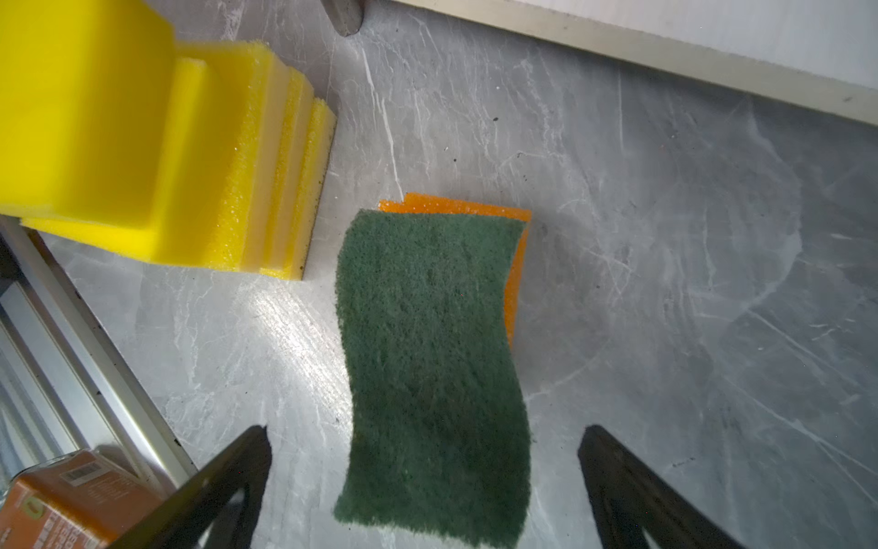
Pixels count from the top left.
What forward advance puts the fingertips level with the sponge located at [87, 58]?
Approximately 6.3 cm.
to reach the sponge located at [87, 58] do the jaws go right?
No.
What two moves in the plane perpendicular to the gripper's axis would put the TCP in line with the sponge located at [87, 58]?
12.2 cm to the left / 10.2 cm up.
